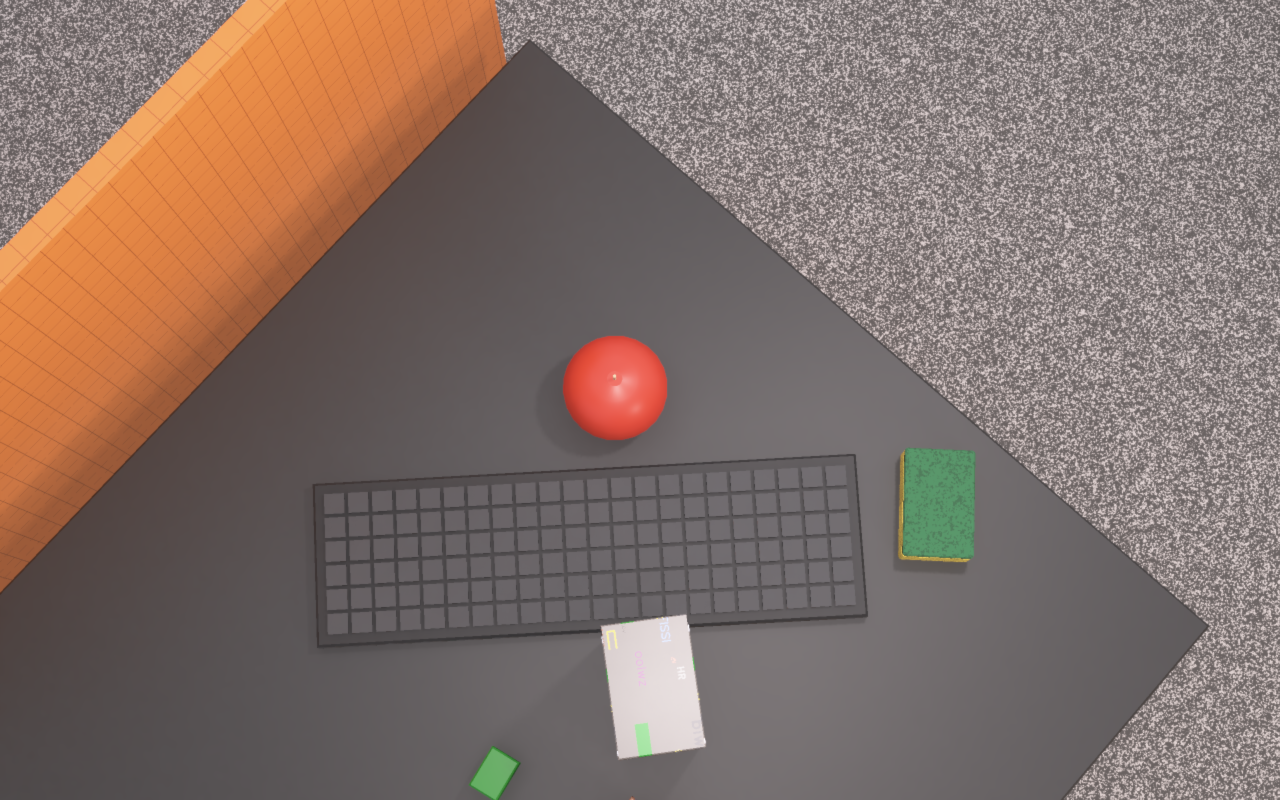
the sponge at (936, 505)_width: 0.06 m
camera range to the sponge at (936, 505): 1.56 m
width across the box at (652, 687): 0.06 m
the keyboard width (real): 0.13 m
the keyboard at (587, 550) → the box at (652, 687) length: 0.20 m
